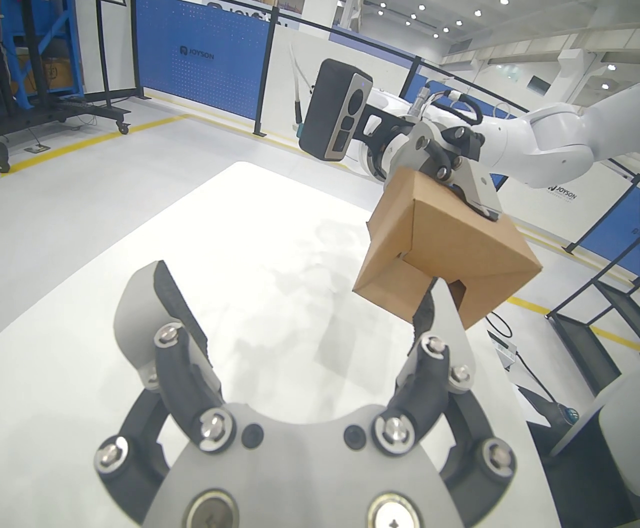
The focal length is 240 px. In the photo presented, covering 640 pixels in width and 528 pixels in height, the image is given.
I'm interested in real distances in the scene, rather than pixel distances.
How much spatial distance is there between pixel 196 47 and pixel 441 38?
4950 mm

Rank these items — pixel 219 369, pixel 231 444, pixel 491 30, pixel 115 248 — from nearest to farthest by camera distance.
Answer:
pixel 231 444 → pixel 219 369 → pixel 115 248 → pixel 491 30

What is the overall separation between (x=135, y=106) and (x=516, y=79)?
18.908ft

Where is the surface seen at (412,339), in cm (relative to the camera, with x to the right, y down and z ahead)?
(15.6, 10.5, 34.7)

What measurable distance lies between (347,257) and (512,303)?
190.6cm

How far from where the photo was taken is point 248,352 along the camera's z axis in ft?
0.836

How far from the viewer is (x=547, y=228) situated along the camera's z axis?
2.884 meters

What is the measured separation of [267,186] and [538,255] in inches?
128.79

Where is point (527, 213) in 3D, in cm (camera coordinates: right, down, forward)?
(277.9, -68.5, 284.6)

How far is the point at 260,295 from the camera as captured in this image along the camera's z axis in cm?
31.7

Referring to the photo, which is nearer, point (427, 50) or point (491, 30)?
point (491, 30)

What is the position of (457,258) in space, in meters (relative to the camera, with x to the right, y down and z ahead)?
(0.088, -0.006, 0.137)

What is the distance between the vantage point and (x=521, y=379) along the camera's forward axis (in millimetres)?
1155

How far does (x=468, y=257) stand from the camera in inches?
5.29

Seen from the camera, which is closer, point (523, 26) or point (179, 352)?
point (179, 352)

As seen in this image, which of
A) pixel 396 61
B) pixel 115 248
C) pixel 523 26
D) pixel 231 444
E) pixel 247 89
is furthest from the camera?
pixel 523 26

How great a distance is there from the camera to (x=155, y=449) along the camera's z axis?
0.069 meters

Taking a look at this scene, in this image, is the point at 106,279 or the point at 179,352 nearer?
the point at 179,352

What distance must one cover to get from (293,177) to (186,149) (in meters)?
0.955

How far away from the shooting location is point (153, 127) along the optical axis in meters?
2.214

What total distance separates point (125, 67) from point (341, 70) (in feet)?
12.020

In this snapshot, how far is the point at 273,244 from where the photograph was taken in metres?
0.404

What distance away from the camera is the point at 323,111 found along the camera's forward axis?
0.180 metres
